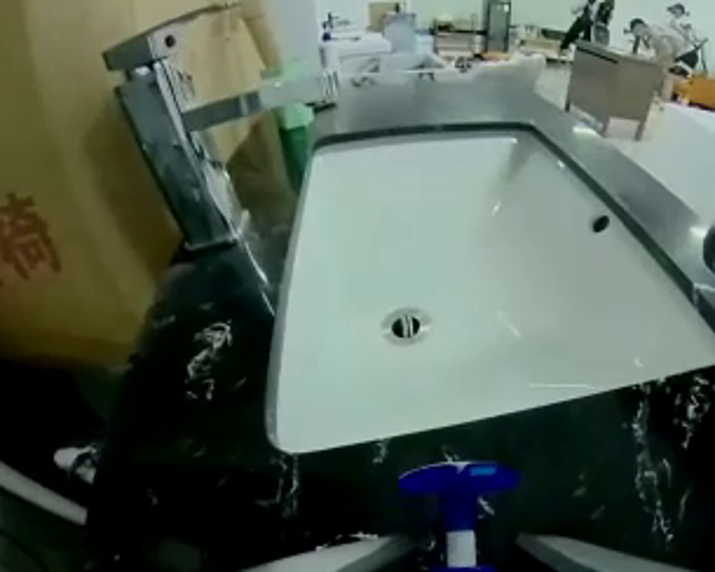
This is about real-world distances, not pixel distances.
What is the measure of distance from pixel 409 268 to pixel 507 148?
0.271m

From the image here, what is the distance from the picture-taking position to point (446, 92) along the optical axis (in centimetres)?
61.3

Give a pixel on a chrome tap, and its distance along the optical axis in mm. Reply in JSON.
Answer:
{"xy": [186, 130], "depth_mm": 258}

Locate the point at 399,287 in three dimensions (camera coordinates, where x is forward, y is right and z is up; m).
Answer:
(0.303, 0.035, -0.001)

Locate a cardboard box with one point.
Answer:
[12,202]

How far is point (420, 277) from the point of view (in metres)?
0.312

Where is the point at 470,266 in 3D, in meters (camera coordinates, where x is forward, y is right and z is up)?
(0.322, 0.103, 0.021)

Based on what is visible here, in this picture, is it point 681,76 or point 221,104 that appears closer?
point 221,104

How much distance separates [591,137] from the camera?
413 millimetres

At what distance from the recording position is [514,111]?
20.01 inches

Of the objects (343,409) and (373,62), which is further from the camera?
(373,62)

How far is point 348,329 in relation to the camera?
265 mm

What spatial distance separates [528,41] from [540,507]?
5788 mm

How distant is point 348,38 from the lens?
1110 millimetres

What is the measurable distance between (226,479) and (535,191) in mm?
420

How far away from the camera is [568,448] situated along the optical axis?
0.437 ft

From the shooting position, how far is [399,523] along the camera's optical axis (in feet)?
0.421

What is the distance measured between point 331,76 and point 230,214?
0.138 m

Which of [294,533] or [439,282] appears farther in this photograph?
[439,282]
